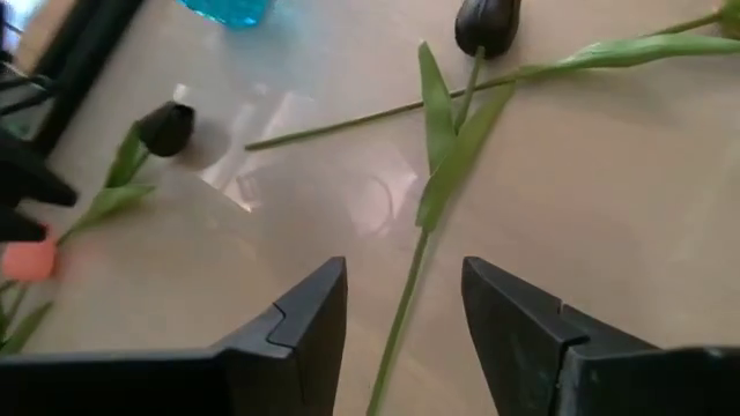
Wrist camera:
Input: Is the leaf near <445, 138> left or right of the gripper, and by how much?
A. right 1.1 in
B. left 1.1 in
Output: A. right 1.1 in
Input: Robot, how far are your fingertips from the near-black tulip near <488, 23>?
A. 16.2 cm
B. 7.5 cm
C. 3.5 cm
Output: A. 16.2 cm
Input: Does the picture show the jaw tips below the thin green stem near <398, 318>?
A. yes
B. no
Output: B. no
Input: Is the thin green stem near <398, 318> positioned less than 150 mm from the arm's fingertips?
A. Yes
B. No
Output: A. Yes
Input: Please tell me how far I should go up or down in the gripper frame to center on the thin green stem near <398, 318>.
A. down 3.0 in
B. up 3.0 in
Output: A. down 3.0 in
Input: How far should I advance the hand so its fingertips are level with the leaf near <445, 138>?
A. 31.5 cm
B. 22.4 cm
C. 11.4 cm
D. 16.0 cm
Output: C. 11.4 cm
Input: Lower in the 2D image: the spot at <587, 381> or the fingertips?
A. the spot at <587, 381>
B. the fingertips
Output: A. the spot at <587, 381>
